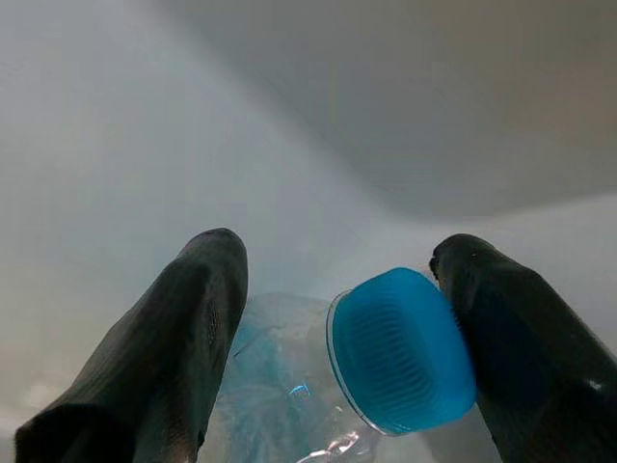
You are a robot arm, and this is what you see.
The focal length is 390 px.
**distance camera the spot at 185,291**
approximately 6.7cm

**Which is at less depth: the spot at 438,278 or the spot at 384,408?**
the spot at 384,408

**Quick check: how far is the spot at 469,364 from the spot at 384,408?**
approximately 2.0cm

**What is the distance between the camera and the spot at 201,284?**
approximately 6.9cm

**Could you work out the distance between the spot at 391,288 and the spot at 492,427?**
approximately 3.3cm

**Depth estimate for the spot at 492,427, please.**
approximately 7.5cm

